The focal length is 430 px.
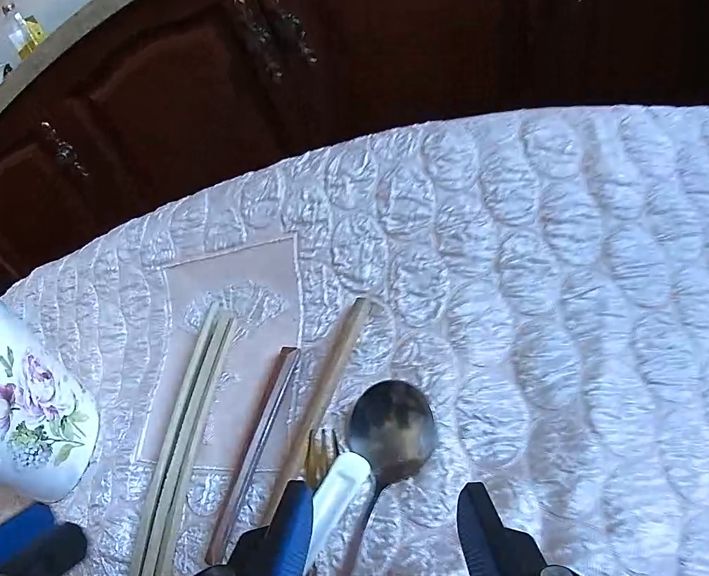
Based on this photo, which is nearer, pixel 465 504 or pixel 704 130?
pixel 465 504

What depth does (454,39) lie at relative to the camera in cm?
54.2

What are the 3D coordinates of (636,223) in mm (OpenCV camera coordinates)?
(140, -41, 187)

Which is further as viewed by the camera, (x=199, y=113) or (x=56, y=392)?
(x=199, y=113)

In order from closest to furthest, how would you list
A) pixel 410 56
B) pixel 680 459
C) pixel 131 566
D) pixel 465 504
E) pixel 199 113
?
pixel 465 504, pixel 680 459, pixel 131 566, pixel 410 56, pixel 199 113

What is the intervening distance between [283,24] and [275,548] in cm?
63.4

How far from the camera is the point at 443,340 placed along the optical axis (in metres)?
0.200

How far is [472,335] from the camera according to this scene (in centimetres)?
19.6

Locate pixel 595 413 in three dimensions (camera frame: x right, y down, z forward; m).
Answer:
(0.099, 0.048, 0.153)

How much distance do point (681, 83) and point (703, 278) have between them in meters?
0.620

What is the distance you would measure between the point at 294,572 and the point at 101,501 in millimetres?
192

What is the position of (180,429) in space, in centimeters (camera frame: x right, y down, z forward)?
(-9.8, 7.4, 21.8)

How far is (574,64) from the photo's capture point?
542 millimetres

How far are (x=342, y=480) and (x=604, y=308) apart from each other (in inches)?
5.63

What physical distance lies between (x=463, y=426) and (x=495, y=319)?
0.179 feet

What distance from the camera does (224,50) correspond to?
55.8 centimetres

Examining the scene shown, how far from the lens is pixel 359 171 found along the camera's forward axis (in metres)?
0.242

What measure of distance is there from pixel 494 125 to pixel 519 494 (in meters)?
0.192

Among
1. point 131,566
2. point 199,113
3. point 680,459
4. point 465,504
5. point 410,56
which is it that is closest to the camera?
point 465,504

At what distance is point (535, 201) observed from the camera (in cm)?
20.8

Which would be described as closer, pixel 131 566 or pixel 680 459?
pixel 680 459

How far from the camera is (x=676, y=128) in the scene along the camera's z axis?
0.192 meters

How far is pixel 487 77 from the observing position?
1.903 ft
